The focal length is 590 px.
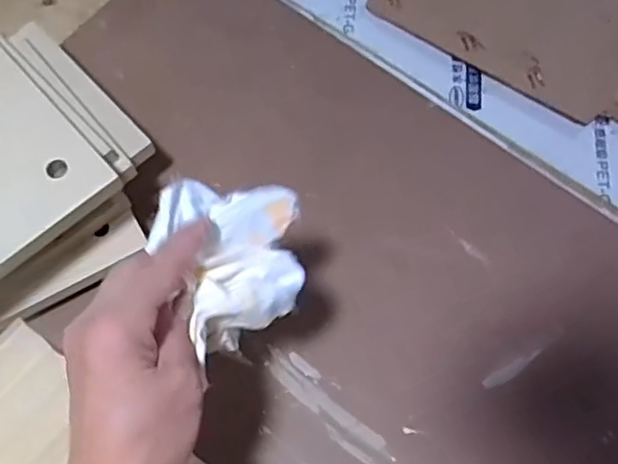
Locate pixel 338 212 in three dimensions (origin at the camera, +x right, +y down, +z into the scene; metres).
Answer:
(0.025, -0.013, 0.517)

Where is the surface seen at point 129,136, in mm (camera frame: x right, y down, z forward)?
(-143, -72, 477)

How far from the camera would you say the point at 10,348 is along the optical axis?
336 millimetres

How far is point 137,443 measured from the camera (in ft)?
0.810

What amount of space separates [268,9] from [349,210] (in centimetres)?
22.4

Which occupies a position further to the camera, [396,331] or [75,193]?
[396,331]

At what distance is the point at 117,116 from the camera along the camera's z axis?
0.484 m

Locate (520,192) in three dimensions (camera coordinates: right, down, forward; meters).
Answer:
(0.184, -0.030, 0.530)

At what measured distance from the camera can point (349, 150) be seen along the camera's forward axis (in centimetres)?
53.4

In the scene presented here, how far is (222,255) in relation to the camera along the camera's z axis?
33.2cm

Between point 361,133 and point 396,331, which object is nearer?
point 396,331

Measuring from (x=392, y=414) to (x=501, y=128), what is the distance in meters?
0.305

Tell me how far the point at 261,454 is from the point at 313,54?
0.367 meters

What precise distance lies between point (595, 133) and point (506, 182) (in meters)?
0.131

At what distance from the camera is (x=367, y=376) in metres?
0.464

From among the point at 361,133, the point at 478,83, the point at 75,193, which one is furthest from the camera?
the point at 478,83

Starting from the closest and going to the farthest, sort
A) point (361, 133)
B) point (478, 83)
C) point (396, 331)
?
point (396, 331), point (361, 133), point (478, 83)

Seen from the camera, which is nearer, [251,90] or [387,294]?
[387,294]

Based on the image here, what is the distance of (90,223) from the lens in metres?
0.473

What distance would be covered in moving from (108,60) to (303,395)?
1.231 ft

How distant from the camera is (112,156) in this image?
0.451 m

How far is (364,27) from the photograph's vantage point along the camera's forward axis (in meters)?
0.642

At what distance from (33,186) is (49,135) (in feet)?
0.131
